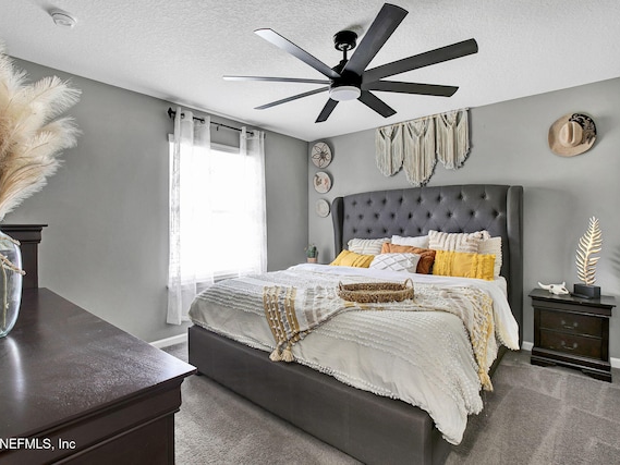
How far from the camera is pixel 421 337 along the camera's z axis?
5.10 feet

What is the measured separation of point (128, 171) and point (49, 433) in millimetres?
3086

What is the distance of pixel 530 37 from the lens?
2.27 m

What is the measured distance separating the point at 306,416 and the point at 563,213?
3006 millimetres

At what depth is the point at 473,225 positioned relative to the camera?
3471 millimetres

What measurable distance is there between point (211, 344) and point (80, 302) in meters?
1.32

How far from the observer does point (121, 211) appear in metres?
3.08

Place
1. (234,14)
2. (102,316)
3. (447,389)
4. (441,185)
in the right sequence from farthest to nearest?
(441,185) > (102,316) > (234,14) > (447,389)

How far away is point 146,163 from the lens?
3.25m

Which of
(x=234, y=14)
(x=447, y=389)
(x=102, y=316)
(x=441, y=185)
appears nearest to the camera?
(x=447, y=389)

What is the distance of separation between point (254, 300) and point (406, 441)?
4.02 feet

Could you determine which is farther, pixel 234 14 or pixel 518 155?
pixel 518 155

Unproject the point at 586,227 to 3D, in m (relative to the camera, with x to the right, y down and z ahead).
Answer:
(2.52, -0.05, 3.05)

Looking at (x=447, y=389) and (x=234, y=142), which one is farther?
(x=234, y=142)

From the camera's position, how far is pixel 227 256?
12.9 feet

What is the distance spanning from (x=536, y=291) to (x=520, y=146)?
145 centimetres

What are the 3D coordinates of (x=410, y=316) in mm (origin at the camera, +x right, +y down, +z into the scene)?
(523, 440, 1729)

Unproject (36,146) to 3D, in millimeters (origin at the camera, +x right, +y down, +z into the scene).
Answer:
(-726, -228, 857)

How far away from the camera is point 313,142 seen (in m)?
5.02

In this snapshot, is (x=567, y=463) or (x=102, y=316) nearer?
(x=567, y=463)

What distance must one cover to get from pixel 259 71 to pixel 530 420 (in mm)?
3165

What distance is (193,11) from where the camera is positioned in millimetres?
1961

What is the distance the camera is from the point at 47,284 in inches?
104
